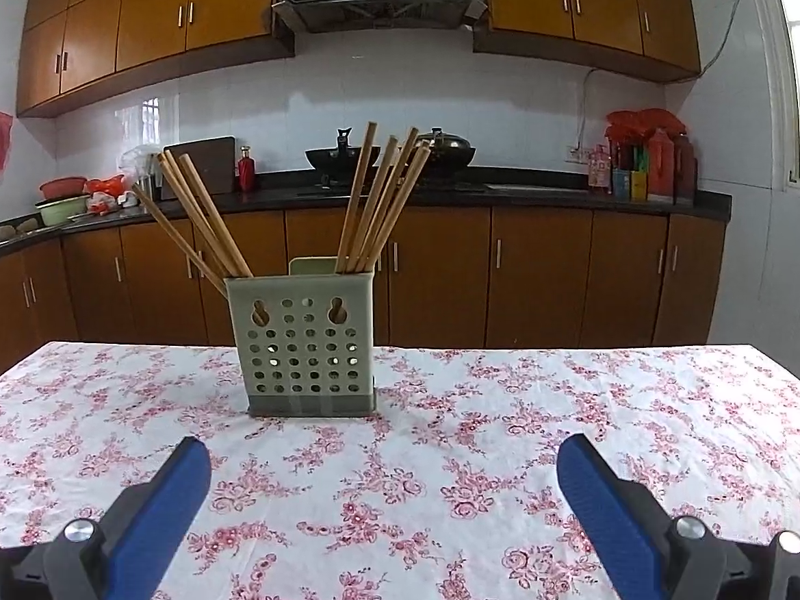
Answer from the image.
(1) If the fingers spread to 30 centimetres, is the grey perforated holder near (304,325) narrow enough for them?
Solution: yep
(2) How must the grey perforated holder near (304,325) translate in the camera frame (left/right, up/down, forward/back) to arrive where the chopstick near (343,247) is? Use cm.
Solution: right by 3.5 centimetres / up by 6.2 centimetres / back by 2.4 centimetres
